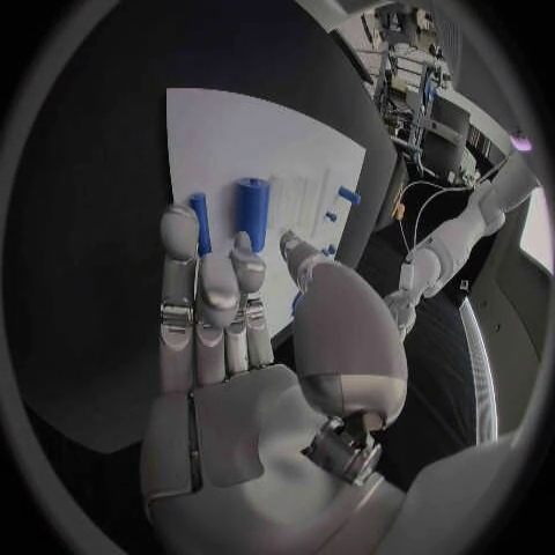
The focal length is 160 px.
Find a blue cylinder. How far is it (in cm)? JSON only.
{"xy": [253, 195], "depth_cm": 13.4}
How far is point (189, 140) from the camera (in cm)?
9.7
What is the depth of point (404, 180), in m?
1.210
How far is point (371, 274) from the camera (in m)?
1.657
